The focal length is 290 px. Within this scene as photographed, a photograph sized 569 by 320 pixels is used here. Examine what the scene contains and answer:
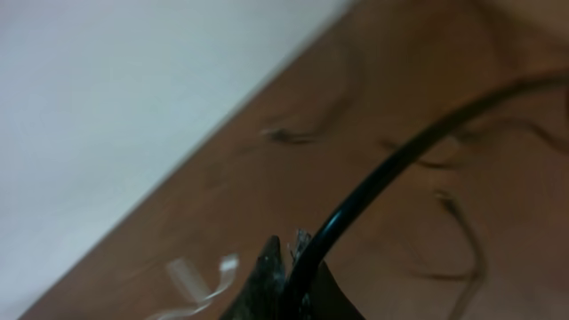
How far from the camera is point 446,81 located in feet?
1.460

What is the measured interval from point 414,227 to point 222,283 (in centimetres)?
33.5

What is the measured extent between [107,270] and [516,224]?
756 millimetres

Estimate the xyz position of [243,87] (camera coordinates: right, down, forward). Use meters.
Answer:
(-0.076, -0.140, 0.566)

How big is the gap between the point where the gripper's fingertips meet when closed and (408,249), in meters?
0.370

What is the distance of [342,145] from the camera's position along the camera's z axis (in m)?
0.488

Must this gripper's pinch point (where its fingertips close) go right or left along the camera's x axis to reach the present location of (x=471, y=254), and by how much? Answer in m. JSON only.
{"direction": "right", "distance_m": 0.249}

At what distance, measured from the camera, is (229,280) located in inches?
19.91

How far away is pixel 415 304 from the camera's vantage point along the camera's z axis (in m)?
0.385

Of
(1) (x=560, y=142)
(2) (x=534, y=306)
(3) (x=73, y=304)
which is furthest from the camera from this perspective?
(3) (x=73, y=304)

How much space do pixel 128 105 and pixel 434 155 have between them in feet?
1.574

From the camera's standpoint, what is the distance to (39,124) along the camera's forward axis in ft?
1.338

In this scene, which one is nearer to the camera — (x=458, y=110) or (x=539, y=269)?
(x=539, y=269)

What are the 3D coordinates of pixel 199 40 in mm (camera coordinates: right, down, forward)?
(-128, -184, 446)

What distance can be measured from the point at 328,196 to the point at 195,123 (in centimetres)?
29.4

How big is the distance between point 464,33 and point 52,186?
73.2 centimetres

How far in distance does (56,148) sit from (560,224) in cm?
70.5

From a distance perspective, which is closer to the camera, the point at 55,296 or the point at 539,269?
the point at 539,269

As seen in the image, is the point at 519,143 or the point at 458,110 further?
the point at 458,110

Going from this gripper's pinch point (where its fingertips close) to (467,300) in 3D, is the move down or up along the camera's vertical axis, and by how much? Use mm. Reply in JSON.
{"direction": "down", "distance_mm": 145}

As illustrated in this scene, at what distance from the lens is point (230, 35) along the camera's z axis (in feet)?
1.532

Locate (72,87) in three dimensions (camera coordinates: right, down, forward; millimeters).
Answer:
(-291, -99, 397)

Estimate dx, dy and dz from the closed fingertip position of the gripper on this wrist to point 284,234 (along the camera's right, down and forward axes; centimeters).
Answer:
(0.5, 9.2, 39.2)

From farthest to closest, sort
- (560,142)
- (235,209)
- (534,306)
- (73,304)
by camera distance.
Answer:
(73,304), (235,209), (560,142), (534,306)

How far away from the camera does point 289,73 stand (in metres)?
0.573

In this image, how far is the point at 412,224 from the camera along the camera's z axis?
41.2 centimetres

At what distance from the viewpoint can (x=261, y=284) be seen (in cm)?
6.6
